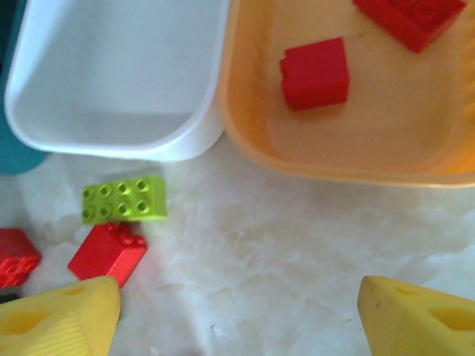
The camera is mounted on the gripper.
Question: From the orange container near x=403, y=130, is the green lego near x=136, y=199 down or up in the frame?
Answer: Down.

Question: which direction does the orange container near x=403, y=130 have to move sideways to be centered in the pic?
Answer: Left.

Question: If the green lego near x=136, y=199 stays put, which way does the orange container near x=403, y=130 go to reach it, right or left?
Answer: Left.

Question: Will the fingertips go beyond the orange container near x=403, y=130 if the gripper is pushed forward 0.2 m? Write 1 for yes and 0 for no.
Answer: 1

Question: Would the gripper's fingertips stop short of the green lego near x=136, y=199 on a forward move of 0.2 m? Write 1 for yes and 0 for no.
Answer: 0

